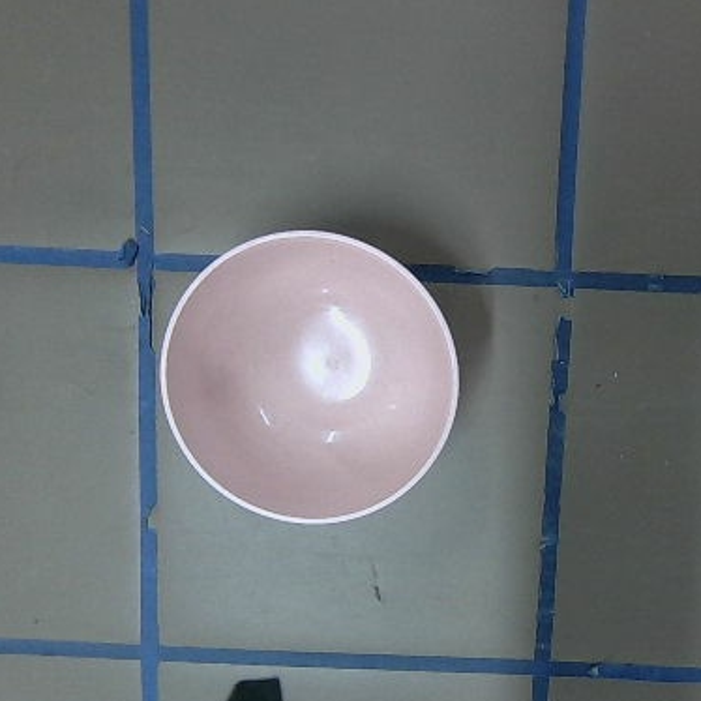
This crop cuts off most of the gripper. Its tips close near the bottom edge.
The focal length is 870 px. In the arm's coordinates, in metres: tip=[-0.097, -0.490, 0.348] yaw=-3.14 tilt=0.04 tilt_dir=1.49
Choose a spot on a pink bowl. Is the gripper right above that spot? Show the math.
Pink bowl: at (310, 360)
Spot straight below the gripper: (499, 396)
Error right in the image ≈ -0.108 m
Error up in the image ≈ 0.022 m
Image right, in the arm's axes = (cos(yaw), sin(yaw)) = (cos(-3.14), sin(-3.14)) = (-1.000, -0.002)
Image up, in the arm's axes = (-sin(yaw), cos(yaw)) = (0.002, -1.000)
Move = error right * image right + error up * image up = -0.108 * (-1.000, -0.002) + 0.022 * (0.002, -1.000) = (0.108, -0.022) m
Goal = tip + move = (-0.097, -0.490) + (0.108, -0.022) = (0.011, -0.512) m
Length of the move = sqrt(0.108^2 + (-0.022)^2) = 0.110 m
Lined up (within 0.02 m)? 0.110 >= 0.02, so no
